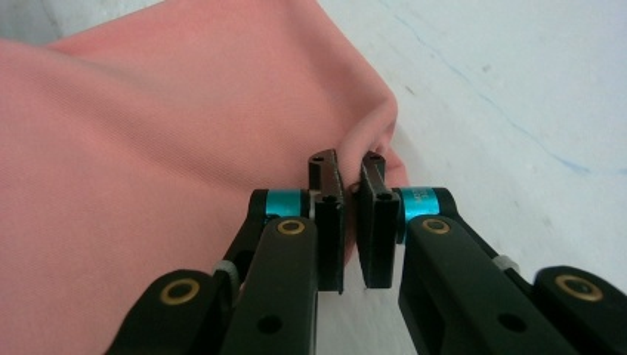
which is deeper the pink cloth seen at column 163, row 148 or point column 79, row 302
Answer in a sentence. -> Comparing the pink cloth seen at column 163, row 148 with point column 79, row 302, the object at greater depth is the pink cloth seen at column 163, row 148.
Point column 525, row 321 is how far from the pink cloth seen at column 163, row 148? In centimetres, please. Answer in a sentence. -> The 3D distance between the pink cloth seen at column 163, row 148 and point column 525, row 321 comes to 13.1 cm.
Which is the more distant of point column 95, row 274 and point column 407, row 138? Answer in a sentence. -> Between point column 95, row 274 and point column 407, row 138, the greater distance from the camera belongs to point column 407, row 138.
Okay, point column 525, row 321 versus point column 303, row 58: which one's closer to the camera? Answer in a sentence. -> Between point column 525, row 321 and point column 303, row 58, the lens is nearest to point column 525, row 321.
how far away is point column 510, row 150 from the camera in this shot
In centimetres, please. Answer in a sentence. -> The z-distance from the camera to point column 510, row 150 is 13.7 cm.
